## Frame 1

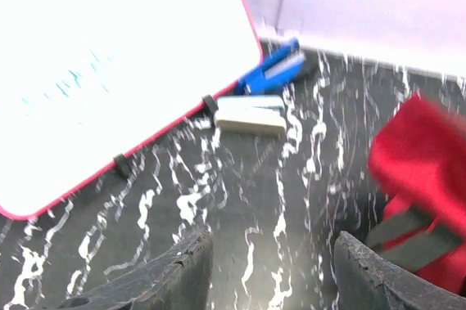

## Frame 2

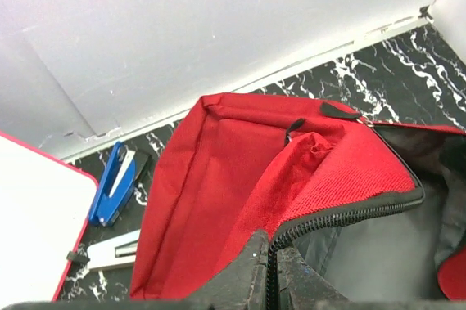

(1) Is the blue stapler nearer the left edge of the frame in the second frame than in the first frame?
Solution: yes
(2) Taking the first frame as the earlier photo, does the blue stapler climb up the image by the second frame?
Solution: no
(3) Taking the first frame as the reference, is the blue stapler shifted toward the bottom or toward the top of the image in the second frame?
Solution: toward the bottom
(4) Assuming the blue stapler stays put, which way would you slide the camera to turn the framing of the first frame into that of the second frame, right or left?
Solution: right
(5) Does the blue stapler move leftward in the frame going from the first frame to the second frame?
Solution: yes
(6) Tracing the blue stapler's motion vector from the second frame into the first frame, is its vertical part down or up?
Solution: up
